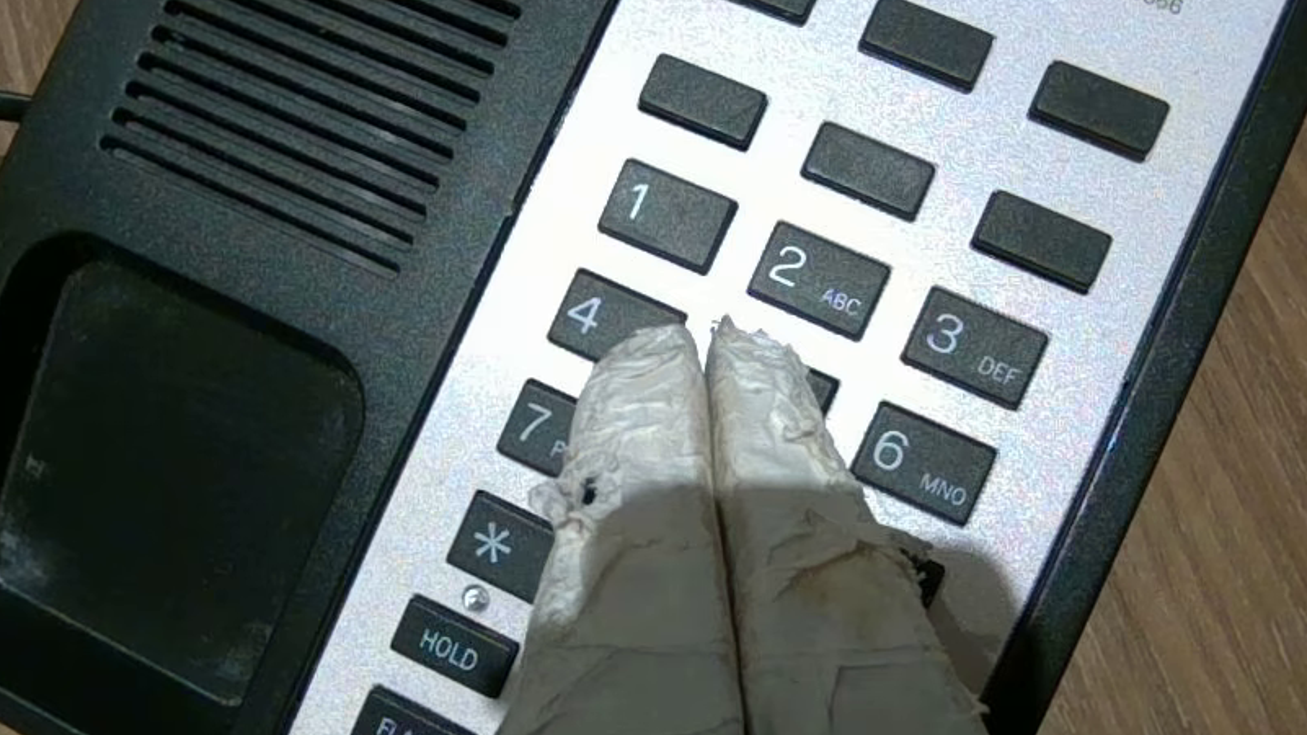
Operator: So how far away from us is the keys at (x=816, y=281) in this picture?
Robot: roughly 0.125 meters
